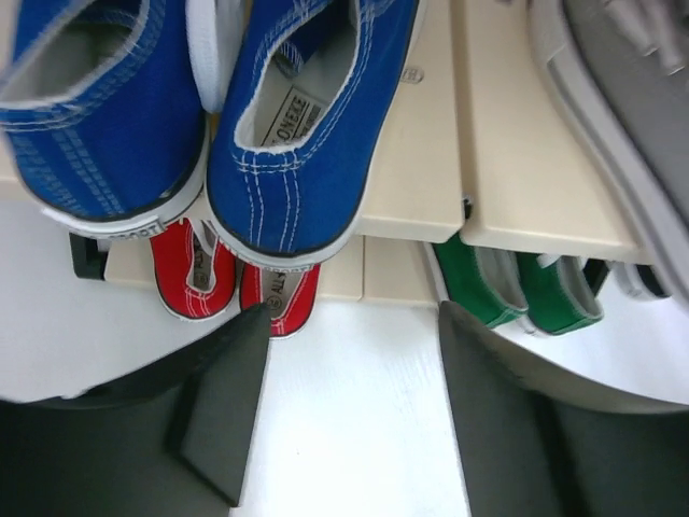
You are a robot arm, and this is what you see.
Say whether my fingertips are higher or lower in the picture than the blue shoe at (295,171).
lower
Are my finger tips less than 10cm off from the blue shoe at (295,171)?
yep
